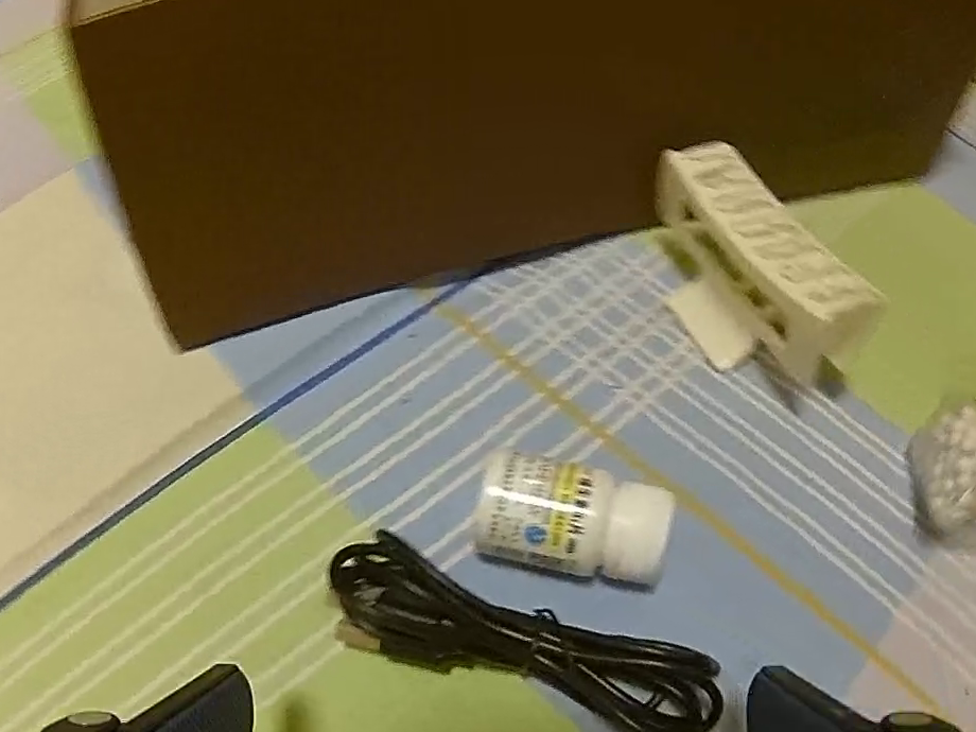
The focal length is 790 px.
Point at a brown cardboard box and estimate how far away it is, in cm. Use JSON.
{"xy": [370, 48], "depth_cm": 17.2}
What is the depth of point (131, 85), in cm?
15.3
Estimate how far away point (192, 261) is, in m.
0.206
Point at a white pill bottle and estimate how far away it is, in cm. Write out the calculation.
Position in the image: (547, 512)
Edge pixels: (479, 497), (667, 540)
Size in pixels = sqrt((667 - 479)^2 + (540 - 497)^2) = 193 px
Physical size: about 4.6 cm
Distance = focal length * physical size / size in pixels = 790 * 4.6 / 193 = 18.8 cm
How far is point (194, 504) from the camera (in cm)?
20.9
